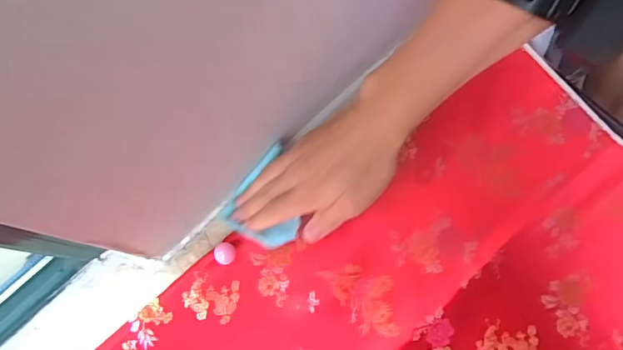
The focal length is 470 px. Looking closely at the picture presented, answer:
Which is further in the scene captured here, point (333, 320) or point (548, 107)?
point (548, 107)

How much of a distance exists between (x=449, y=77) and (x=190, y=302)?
1.027 feet

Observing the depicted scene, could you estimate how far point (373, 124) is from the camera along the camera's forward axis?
37.6 cm

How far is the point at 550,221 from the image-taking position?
1.535 ft

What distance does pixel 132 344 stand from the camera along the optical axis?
453 mm

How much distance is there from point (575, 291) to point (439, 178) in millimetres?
166

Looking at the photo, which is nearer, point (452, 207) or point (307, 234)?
point (307, 234)

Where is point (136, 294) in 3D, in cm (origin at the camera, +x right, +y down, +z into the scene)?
(-17.4, 11.9, 46.9)

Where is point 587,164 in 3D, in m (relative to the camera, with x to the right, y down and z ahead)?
(0.280, -0.011, 0.479)

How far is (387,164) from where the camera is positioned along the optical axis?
1.243 ft

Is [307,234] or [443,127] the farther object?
[443,127]

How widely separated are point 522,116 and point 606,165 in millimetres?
95

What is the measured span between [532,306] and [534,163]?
14.1 cm

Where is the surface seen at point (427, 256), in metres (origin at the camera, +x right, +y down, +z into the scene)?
(0.114, 0.080, 0.464)

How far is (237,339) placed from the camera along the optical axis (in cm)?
45.0

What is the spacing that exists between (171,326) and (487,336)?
0.300 meters

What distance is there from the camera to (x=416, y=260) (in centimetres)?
46.3

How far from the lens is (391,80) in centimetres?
36.6

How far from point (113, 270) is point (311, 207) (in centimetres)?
22.1

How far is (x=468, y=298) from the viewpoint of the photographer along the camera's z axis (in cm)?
44.8

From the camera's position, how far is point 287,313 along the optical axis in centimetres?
45.2
